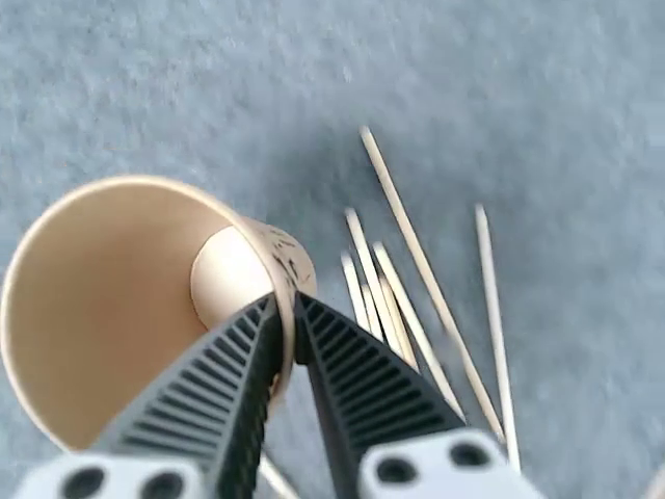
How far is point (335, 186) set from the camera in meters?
0.247

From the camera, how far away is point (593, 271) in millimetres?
245

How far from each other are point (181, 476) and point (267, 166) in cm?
18.9

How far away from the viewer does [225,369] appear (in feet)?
0.325

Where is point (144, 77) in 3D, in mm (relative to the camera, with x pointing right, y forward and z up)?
(-90, 239, 84)

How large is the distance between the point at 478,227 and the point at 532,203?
30 millimetres

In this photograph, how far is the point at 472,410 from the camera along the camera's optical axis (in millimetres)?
256

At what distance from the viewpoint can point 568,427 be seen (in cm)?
25.9

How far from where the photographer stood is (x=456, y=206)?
249 millimetres

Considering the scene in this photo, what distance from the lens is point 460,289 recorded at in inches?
9.99

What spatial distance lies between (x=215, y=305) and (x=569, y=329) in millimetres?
182

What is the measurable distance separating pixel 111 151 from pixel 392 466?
223 millimetres

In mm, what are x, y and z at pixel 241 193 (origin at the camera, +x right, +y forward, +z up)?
(-43, 247, 27)

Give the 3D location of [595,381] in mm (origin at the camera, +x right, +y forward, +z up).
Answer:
(146, 255, -73)

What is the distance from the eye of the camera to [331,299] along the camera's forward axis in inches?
10.03

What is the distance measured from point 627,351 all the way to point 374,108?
0.186m

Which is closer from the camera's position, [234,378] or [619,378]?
[234,378]

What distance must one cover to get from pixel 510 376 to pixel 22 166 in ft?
0.912

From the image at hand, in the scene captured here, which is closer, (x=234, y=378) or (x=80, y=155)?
(x=234, y=378)

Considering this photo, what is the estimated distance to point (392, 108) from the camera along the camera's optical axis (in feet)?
0.793
